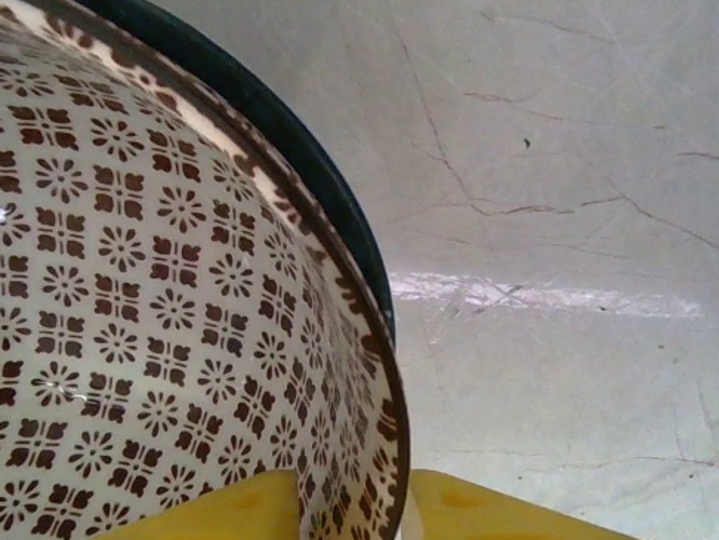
Prompt: Work out how much the end effector should move sideways and vertically to point at the beige brown-lattice ceramic bowl located at column 58, row 293. Give it in cm. Just the number. Positive means right and up.
Response: (-6.4, 1.4)

Prompt: What's the range from the camera to the beige brown-lattice ceramic bowl located at column 58, row 293 (cm)? Just the number.
Response: 12.7

